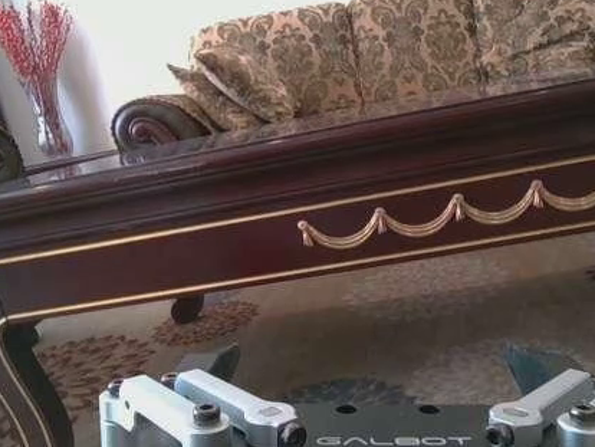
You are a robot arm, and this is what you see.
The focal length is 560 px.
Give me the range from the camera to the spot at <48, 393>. It's roughly 99.2 centimeters from the lens.
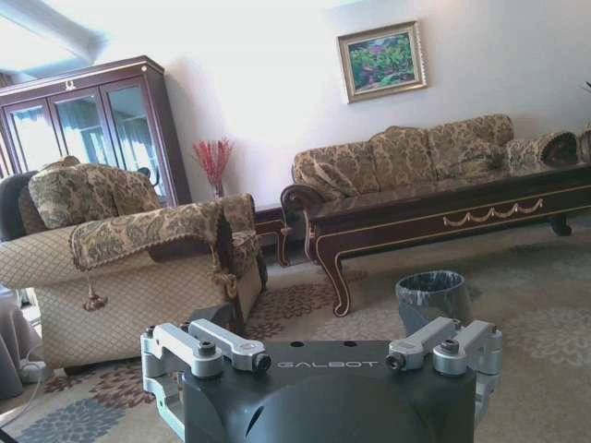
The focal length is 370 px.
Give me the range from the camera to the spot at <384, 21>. It's roughly 352.1 centimeters from the lens.
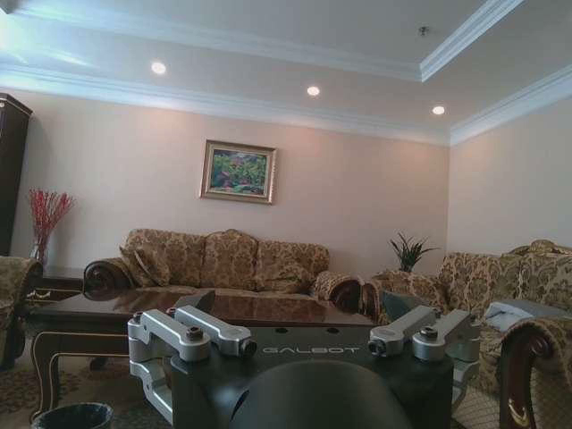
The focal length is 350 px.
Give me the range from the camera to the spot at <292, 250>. It's roughly 357.9 centimeters from the lens.
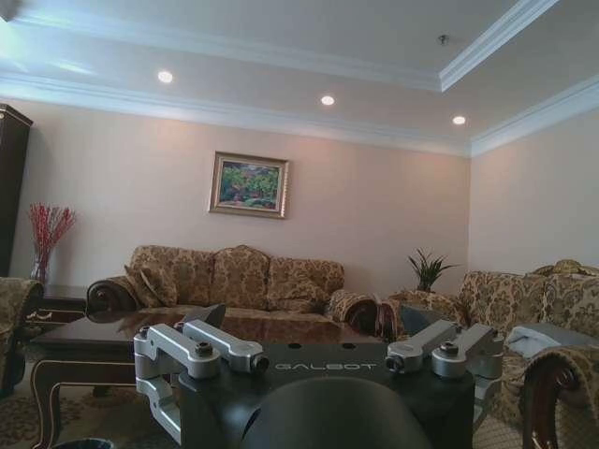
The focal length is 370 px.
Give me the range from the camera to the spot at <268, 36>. It's roughly 284.2 centimeters from the lens.
